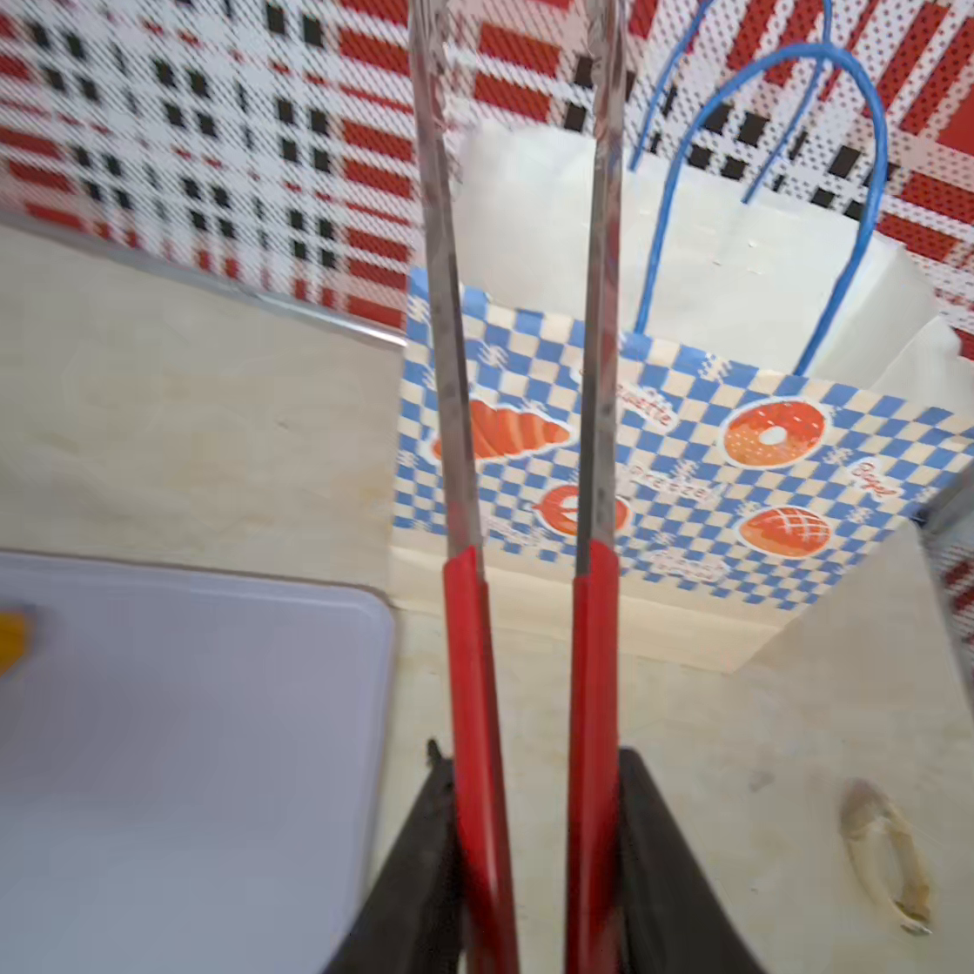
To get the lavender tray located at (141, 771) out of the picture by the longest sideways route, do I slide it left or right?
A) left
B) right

B

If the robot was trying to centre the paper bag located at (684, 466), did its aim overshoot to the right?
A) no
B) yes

A

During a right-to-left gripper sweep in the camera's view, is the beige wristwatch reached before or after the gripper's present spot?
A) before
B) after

A

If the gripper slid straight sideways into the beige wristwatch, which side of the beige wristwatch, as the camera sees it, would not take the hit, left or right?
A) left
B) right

B

